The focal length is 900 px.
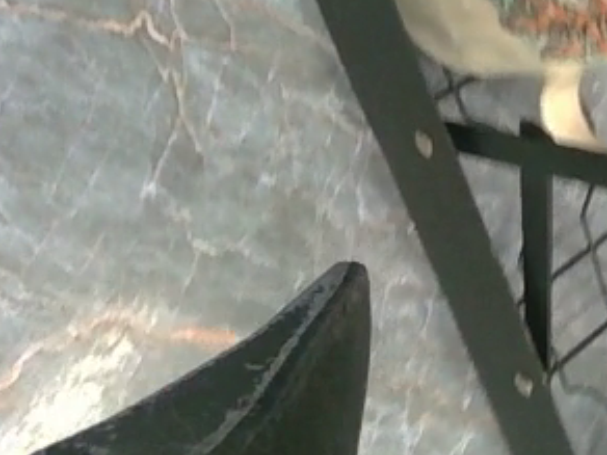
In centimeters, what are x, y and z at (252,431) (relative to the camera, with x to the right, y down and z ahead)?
(-0.4, 1.8, 8.4)

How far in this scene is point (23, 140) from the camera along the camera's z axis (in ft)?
0.96

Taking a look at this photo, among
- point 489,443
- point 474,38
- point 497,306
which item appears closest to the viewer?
point 474,38

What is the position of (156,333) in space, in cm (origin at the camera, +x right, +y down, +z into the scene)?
(-4.6, 3.5, 31.8)

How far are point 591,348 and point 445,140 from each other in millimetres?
153

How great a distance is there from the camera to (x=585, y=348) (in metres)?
0.37

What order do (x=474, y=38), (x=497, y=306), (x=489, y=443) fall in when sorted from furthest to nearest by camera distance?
1. (x=489, y=443)
2. (x=497, y=306)
3. (x=474, y=38)

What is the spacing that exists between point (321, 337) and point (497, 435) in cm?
29.6

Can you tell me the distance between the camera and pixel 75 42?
29.2 cm

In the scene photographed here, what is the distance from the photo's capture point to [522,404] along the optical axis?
31.9cm

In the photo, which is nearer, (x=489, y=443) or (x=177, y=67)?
(x=177, y=67)

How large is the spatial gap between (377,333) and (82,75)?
14.2cm

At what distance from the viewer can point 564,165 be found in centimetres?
22.3

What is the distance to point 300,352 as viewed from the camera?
10.5 centimetres

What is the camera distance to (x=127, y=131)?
0.30 metres

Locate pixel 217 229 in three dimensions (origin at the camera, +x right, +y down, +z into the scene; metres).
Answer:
(-0.027, 0.000, 0.319)

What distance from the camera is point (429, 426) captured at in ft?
1.21

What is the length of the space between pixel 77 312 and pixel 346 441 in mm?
202

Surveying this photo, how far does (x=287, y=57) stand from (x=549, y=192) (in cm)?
11.4

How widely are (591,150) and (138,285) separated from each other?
16.3cm

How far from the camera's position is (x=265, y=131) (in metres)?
0.32

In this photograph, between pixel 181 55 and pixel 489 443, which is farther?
pixel 489 443
